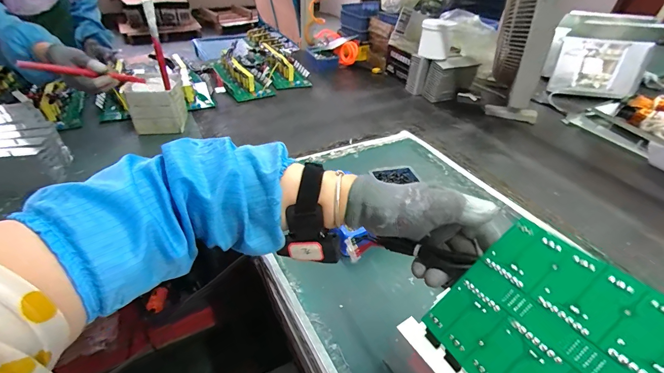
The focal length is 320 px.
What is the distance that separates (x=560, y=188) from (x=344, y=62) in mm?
811

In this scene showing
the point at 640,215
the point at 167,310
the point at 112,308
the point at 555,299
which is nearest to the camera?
the point at 555,299

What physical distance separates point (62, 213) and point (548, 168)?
0.922 metres

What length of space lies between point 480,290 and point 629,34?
137.4 centimetres

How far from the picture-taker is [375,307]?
17.97 inches

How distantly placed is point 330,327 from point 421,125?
25.78 inches

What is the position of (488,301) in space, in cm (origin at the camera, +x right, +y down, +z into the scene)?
(12.3, 9.0, 25.1)

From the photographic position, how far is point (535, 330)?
8.82 inches

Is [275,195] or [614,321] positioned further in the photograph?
[275,195]

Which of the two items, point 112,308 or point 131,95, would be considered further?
point 131,95

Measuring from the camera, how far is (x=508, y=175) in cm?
73.6

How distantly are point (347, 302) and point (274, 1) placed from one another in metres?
2.205

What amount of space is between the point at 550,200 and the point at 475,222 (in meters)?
0.522

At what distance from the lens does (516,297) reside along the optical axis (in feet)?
0.794

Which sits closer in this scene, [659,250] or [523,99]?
[659,250]

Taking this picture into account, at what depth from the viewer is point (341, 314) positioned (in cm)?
44.7

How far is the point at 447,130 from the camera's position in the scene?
903 millimetres

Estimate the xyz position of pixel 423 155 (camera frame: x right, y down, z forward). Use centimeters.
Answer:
(22.2, -7.6, 77.6)

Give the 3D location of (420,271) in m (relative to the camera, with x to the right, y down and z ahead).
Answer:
(0.085, 0.082, 0.309)

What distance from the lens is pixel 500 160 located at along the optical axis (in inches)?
31.09

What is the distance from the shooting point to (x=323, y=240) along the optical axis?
347 mm

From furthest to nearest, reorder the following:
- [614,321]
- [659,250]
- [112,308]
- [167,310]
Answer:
[167,310] → [659,250] → [112,308] → [614,321]

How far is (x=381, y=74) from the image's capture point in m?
1.226
